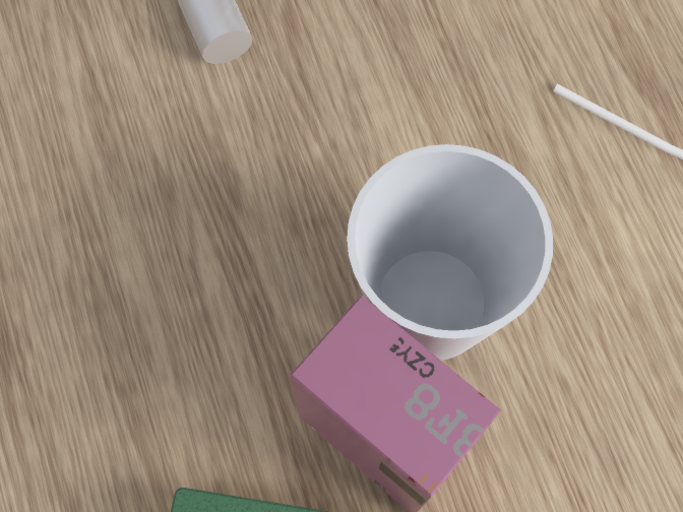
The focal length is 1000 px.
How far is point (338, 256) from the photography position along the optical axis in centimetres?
48.0

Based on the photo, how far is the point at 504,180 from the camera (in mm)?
401

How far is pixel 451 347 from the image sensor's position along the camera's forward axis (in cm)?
40.8

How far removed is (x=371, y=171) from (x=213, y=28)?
10.4 centimetres

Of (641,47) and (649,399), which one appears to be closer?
(649,399)

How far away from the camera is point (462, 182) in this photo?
1.368 ft

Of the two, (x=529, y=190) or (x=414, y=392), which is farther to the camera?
(x=529, y=190)

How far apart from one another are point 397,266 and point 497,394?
0.08 meters

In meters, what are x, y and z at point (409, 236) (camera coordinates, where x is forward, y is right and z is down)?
(0.458, 0.031, -0.009)

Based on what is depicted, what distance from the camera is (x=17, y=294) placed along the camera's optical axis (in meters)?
0.47

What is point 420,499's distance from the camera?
37.9 cm

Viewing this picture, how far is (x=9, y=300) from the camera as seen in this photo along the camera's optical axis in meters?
0.47

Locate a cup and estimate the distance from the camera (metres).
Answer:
(449,245), 0.468 metres

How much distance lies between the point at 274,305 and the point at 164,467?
90mm

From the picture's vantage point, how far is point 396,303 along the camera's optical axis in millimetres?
469

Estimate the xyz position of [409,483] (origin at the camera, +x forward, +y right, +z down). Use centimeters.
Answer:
(36.5, 2.5, 8.3)

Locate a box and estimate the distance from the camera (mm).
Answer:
(389, 404), 364 mm

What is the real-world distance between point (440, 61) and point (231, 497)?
0.24m

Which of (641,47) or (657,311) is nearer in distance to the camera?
(657,311)
